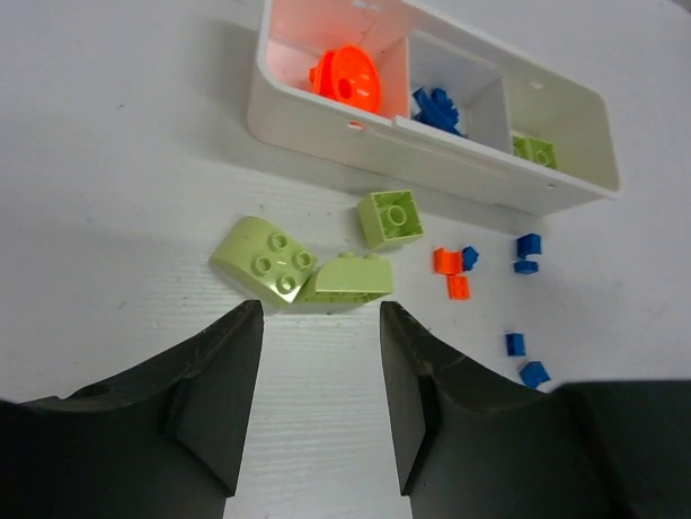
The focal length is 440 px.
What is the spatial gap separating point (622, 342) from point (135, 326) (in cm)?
37.5

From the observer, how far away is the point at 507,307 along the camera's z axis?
0.324 m

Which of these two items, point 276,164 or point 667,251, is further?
point 667,251

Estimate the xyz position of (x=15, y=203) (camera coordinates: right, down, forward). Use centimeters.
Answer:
(-15.4, -2.6, 20.4)

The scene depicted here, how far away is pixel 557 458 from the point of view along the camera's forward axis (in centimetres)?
3.9

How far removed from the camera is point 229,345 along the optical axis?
0.105 metres

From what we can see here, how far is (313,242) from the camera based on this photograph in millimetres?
267

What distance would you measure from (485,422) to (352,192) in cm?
25.1

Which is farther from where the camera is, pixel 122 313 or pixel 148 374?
pixel 122 313

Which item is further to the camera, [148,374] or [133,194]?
[133,194]

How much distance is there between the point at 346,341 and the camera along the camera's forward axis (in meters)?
0.259

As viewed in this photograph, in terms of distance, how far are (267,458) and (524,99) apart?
1.037 ft

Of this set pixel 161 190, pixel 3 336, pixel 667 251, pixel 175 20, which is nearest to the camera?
pixel 3 336

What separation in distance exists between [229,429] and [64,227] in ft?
0.524

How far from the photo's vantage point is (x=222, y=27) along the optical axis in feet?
0.924

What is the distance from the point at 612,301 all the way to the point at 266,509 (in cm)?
33.0

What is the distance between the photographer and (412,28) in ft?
0.945

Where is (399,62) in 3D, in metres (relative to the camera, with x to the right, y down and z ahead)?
(0.036, -0.130, 0.291)

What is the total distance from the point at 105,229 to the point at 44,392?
7.9 centimetres

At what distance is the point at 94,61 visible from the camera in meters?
0.239

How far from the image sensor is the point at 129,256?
0.219 meters

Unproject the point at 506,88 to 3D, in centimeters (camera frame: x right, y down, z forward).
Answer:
(12.3, -13.0, 33.6)

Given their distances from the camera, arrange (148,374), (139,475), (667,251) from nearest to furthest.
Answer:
(139,475), (148,374), (667,251)
